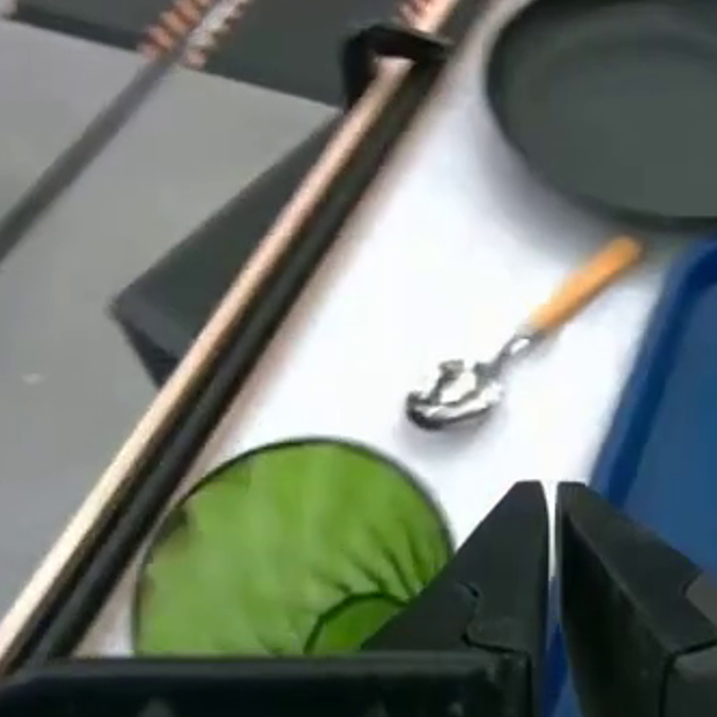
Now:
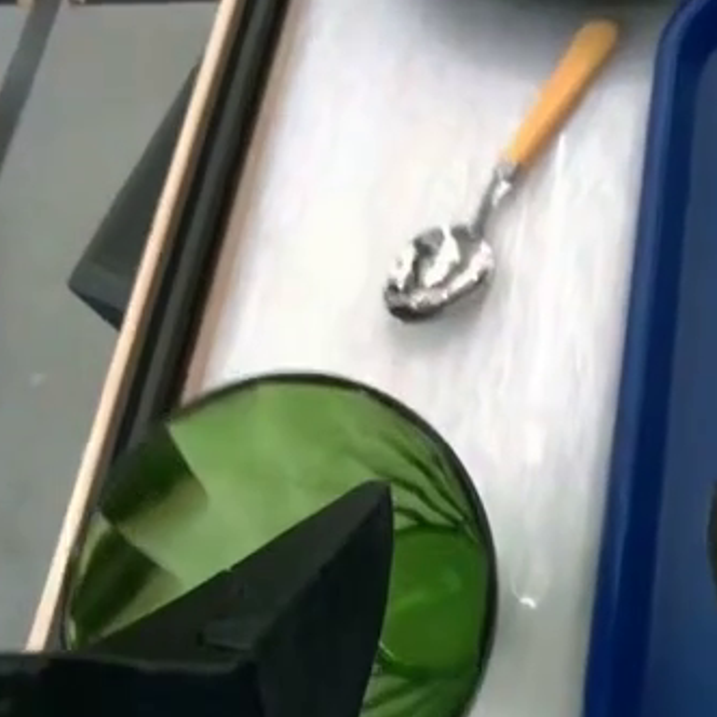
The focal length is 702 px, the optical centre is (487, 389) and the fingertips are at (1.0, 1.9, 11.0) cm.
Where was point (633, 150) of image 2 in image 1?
[632, 342]
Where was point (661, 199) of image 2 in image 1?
[645, 384]
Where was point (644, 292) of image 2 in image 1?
[615, 448]
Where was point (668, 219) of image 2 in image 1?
[645, 402]
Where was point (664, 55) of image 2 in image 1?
[672, 279]
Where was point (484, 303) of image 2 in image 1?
[484, 428]
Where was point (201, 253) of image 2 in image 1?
[265, 330]
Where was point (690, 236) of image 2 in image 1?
[659, 420]
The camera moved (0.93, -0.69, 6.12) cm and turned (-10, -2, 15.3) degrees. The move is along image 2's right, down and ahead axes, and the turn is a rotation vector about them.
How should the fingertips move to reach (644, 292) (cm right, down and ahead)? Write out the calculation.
Same point in image 1: (615, 448)
Lens distortion: small
Corrected for the turn = (615, 448) rotated by (10, 2, -15.3) degrees = (636, 287)
Parallax in x = 636 − 644 = -8 px, too small to triangulate
Depth by eye ≈ 28.3 cm
Right of the camera = (x − centre x) × depth / focal length = (644 − 487) × 28.3 / 702 = 6.3 cm
Down from the camera = (y − centre y) × depth / focal length = (292 − 389) × 28.3 / 702 = -3.9 cm
From the fingertips = (right, down, depth) − fingertips = (6.3, -3.9, 28.3) − (1.0, 1.9, 11.0) = (5.3, -5.8, 17.3) cm
Between the fingers? no
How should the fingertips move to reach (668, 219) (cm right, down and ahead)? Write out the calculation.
Same point in image 1: (645, 402)
Lens distortion: small, but the shift is too small to rely on once the turn is undone
Depth by eye ≈ 29.3 cm
Right of the camera = (x − centre x) × depth / focal length = (668 − 487) × 29.3 / 702 = 7.6 cm
Down from the camera = (y − centre y) × depth / focal length = (219 − 389) × 29.3 / 702 = -7.1 cm
From the fingertips = (right, down, depth) − fingertips = (7.6, -7.1, 29.3) − (1.0, 1.9, 11.0) = (6.6, -9.0, 18.3) cm
Between the fingers? no
